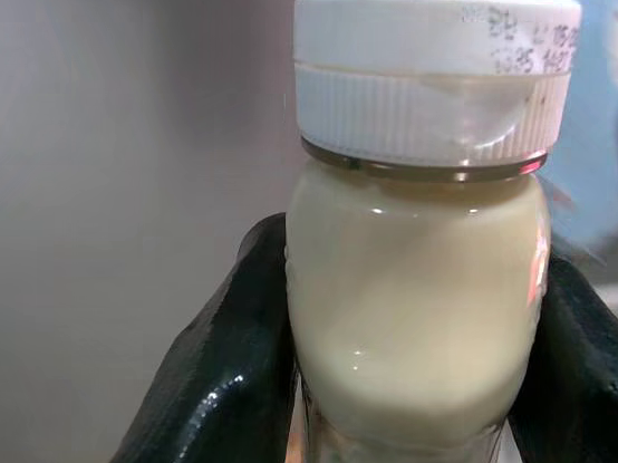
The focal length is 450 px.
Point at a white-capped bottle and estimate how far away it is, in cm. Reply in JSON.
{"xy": [432, 90], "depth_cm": 5.4}
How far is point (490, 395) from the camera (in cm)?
6.1
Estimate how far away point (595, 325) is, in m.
0.061
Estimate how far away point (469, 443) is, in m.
0.064
